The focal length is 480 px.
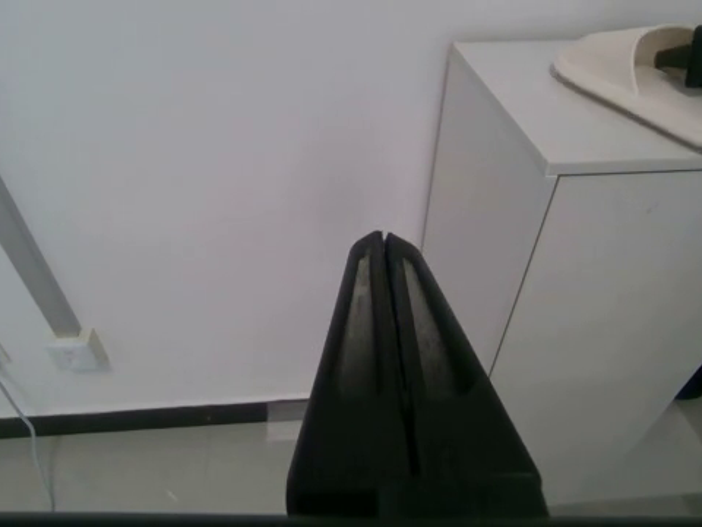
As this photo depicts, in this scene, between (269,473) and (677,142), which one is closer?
(677,142)

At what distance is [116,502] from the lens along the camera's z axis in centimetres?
72.2

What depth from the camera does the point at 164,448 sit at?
0.775 metres

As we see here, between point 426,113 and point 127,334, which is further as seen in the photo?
point 127,334

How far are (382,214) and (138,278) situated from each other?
314 mm

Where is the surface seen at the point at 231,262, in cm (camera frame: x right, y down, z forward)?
(-14.9, -0.1, 59.2)

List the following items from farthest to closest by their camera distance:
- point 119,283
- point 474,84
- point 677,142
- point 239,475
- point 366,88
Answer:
point 239,475 > point 119,283 > point 366,88 > point 474,84 > point 677,142

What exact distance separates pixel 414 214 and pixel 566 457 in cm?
33.1

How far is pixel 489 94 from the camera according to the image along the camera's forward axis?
0.355m

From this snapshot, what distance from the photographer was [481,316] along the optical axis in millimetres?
402

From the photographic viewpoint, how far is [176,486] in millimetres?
742

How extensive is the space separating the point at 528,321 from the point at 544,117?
145mm

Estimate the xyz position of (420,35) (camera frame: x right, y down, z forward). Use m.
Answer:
(0.065, -0.213, 0.449)

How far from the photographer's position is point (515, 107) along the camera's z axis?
1.071 feet

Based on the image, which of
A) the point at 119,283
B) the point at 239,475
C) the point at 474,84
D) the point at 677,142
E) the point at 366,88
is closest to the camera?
the point at 677,142

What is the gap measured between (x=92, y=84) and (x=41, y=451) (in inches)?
24.87

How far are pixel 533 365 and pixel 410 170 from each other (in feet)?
0.813

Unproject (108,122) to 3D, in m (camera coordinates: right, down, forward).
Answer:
(-0.239, -0.139, 0.465)

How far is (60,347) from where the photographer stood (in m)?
0.625

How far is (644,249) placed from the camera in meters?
0.324

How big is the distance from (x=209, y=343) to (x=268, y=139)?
0.328m

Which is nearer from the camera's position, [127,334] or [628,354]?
[628,354]

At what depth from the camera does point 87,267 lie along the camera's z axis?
572 millimetres
